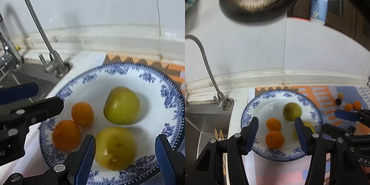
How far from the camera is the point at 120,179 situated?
0.15 m

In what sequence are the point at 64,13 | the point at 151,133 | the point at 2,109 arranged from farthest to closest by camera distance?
the point at 2,109 → the point at 64,13 → the point at 151,133

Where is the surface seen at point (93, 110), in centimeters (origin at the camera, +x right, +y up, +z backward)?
(0.2, -2.8, -24.2)

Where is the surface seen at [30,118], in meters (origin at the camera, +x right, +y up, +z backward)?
(-0.050, -0.020, -0.118)

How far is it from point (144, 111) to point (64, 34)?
318mm

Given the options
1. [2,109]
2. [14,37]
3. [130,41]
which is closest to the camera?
[130,41]

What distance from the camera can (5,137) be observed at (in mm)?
81

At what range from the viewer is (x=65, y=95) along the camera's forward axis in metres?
0.28

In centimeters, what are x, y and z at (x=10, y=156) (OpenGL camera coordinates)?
(-5.3, -3.8, -8.4)

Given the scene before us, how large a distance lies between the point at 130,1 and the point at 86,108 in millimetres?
207

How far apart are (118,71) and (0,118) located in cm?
21.9

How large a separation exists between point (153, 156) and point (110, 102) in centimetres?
8.2

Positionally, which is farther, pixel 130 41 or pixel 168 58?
pixel 130 41

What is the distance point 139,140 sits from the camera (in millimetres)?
182

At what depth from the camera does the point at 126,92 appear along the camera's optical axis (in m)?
0.19

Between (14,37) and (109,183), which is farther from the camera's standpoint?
(14,37)

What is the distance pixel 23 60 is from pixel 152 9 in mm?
482

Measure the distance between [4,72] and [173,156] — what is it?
0.65m

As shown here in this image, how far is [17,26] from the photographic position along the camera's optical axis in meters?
0.56

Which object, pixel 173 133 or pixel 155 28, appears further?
pixel 155 28

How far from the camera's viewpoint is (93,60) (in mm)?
347

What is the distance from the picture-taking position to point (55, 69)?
1.202 ft

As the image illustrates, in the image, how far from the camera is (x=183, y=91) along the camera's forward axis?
21.0cm
